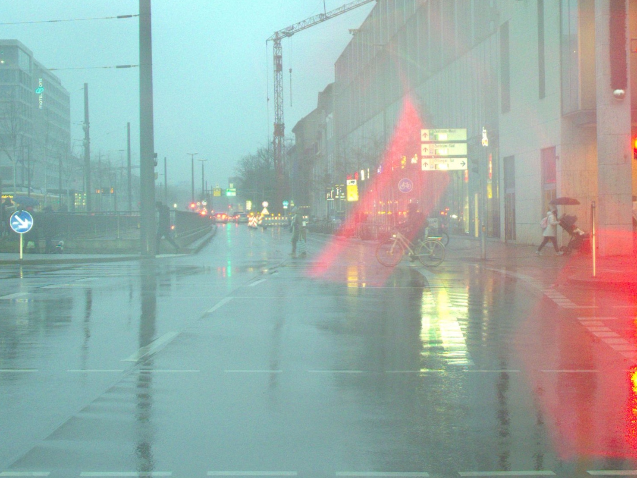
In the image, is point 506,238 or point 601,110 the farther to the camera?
point 506,238

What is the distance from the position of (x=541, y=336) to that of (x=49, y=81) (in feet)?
80.1

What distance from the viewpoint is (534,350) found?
56.9 metres

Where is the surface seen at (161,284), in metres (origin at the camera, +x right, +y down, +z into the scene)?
(-4.21, 1.22, 39.73)

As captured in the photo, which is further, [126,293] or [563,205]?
[563,205]

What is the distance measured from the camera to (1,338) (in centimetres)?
3927

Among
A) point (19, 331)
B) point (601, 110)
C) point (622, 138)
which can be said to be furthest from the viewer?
point (601, 110)

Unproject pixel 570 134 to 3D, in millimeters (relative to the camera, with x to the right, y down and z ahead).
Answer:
(8734, -3575, 51107)

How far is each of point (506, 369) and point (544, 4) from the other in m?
13.8

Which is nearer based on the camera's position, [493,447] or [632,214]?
[632,214]

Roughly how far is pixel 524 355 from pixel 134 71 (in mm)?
22963

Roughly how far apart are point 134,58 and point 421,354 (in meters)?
21.5

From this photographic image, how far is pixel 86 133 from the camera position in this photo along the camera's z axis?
3959 centimetres

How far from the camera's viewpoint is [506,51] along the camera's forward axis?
5631 cm

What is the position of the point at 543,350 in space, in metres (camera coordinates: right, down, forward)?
(8.57, 4.23, 56.29)

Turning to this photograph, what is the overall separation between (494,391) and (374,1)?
1549 cm

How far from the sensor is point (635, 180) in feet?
148

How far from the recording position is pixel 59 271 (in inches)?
1556

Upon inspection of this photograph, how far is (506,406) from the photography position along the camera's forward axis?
56285 millimetres

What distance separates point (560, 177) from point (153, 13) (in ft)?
60.6

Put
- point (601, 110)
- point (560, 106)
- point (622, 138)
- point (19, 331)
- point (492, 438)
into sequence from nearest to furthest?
1. point (19, 331)
2. point (622, 138)
3. point (601, 110)
4. point (560, 106)
5. point (492, 438)

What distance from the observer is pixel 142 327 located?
39661 millimetres

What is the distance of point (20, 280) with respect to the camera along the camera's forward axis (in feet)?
129
